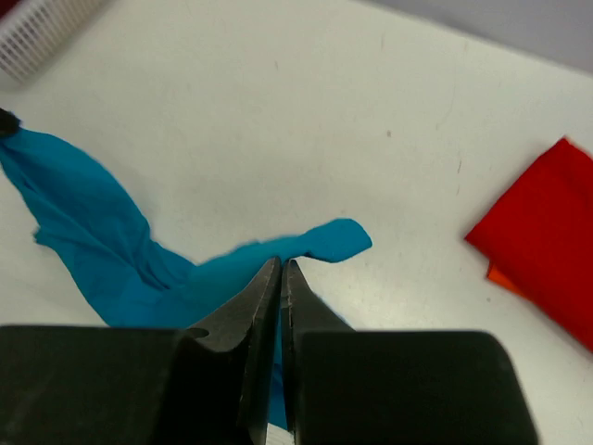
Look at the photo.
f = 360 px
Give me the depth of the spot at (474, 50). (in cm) 59.8
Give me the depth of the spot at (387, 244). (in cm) 50.9
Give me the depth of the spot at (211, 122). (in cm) 57.0
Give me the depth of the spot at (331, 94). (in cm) 58.2
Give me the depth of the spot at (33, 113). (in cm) 58.1
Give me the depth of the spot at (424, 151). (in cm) 55.0
